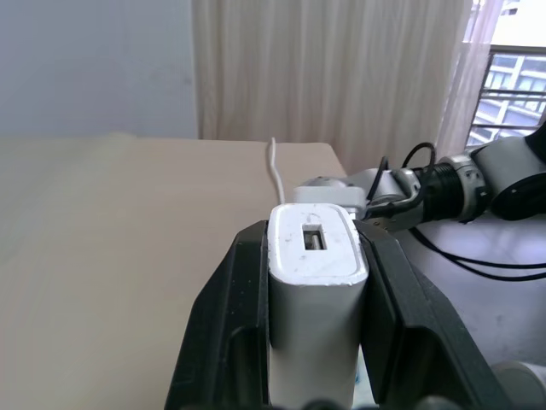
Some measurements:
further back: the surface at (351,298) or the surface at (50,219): The surface at (50,219)
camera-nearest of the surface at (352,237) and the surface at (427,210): The surface at (352,237)
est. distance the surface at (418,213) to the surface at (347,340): 27.5 cm
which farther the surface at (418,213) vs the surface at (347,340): The surface at (418,213)
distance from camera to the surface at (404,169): 33.3 cm
